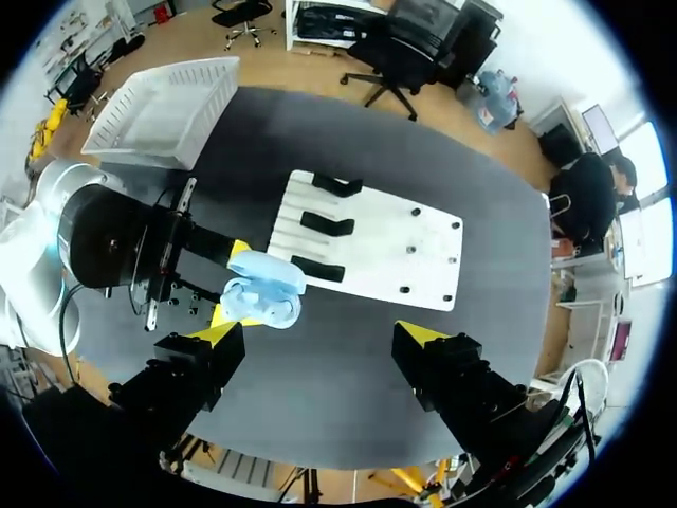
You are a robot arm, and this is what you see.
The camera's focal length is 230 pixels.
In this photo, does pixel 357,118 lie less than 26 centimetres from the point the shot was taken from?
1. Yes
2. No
2
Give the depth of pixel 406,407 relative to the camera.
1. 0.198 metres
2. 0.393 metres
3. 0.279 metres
3
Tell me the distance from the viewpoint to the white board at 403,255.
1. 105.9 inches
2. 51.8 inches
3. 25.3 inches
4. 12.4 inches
4
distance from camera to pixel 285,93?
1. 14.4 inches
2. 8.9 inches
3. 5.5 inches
1
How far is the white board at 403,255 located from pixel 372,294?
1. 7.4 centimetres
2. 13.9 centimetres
1
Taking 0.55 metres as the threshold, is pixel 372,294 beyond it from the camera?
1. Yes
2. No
2
